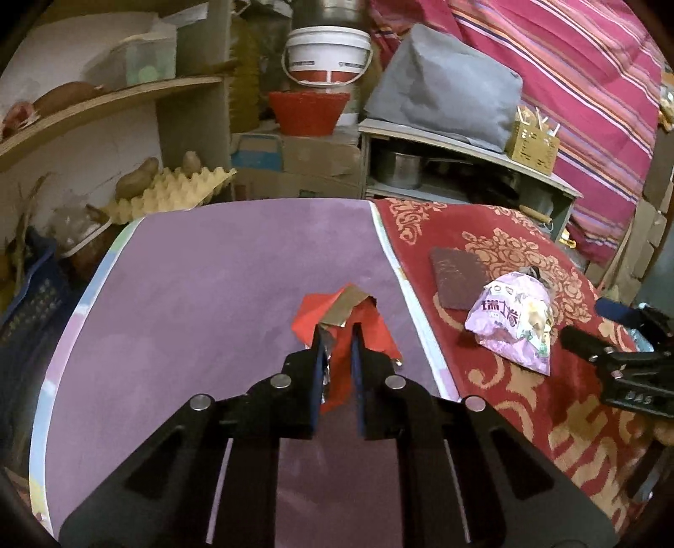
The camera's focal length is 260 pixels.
measured depth of the white bucket near (329, 55):
630 millimeters
camera proximity pixel (500, 133) vs the egg tray near (169, 194):
the egg tray near (169, 194)
pixel (265, 350) depth:
182 millimeters
farther of pixel (514, 125) and pixel (397, 206):
pixel (514, 125)
distance from camera to pixel (338, 440):
135 millimeters
pixel (343, 246) camera range:
286 millimeters
the white bucket near (329, 55) ↔ the egg tray near (169, 194) distance:
643 millimeters
pixel (352, 278) depth estimate:
249 millimeters
